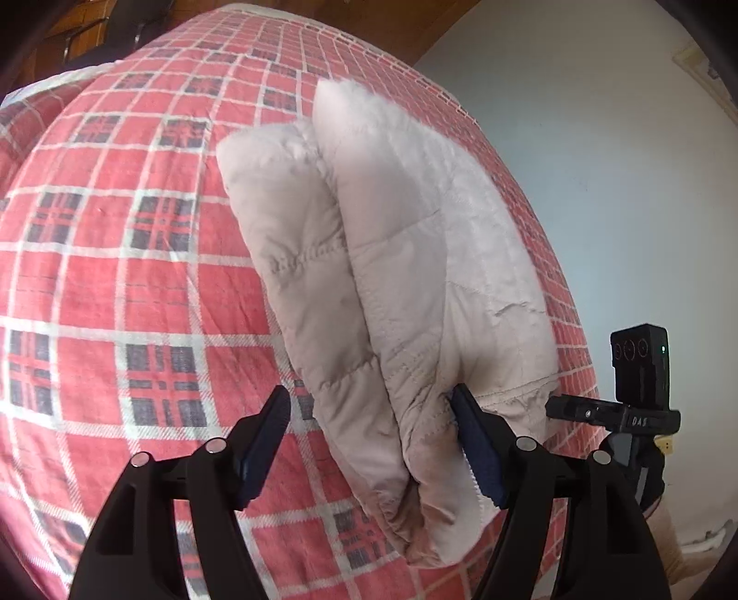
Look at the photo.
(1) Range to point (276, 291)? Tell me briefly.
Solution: Seen from the camera, point (276, 291) lies at a depth of 0.119m.
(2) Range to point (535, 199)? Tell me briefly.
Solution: Seen from the camera, point (535, 199) lies at a depth of 1.153m.
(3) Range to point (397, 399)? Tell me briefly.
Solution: Seen from the camera, point (397, 399) lies at a depth of 0.118m.
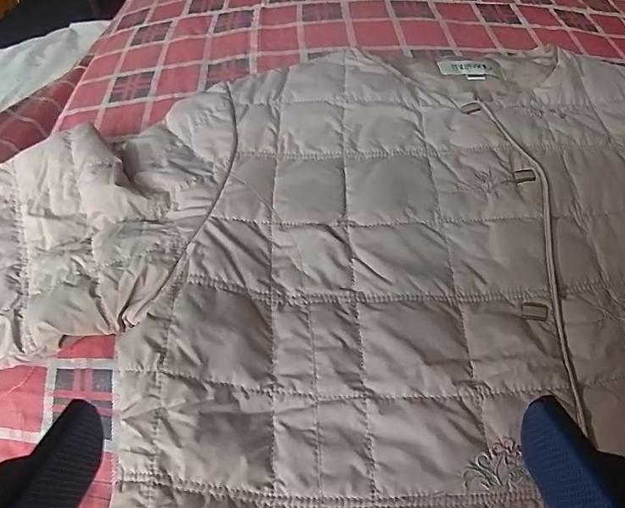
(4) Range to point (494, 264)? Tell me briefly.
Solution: Seen from the camera, point (494, 264) lies at a depth of 0.290m.
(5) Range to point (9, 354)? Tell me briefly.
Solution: Seen from the camera, point (9, 354) lies at a depth of 0.270m.
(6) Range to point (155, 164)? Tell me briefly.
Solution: Seen from the camera, point (155, 164) lies at a depth of 0.366m.
